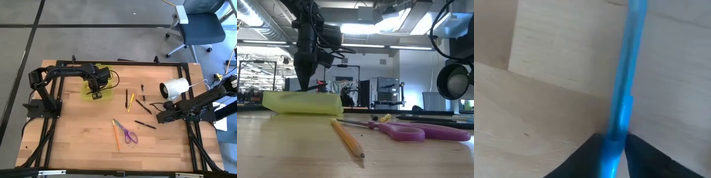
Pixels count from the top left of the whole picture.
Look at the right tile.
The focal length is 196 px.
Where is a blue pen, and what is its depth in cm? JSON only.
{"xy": [622, 102], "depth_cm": 9.9}
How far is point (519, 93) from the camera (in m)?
0.102
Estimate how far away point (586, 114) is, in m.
0.104
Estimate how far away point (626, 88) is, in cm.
9.7
